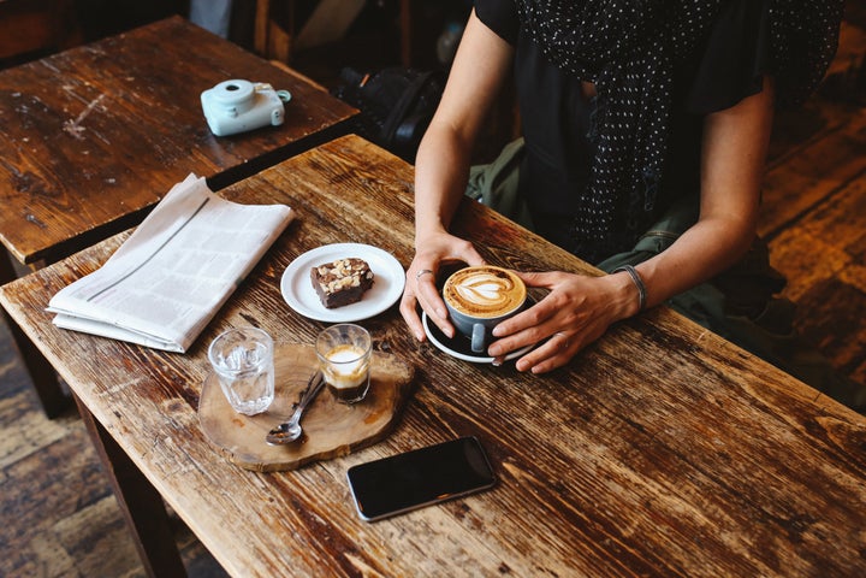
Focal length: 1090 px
What's the camera depth reading for the folded newspaper? No need to be exact.

~1.3 m.

What's the camera depth reading for the smartphone? No need to be exact.

~1.1 m.

What's the camera depth reading for the coffee cup @ 482,301? No need to be exact.

~1.2 m.

What's the camera depth reading for the light blue toy camera? No need to be exact.

~1.6 m.

What's the camera depth reading for the white plate @ 348,312? No need to be exact.

~1.2 m.

Tell me if the coffee cup @ 482,301 is wider than 0.2 m.

Nope.

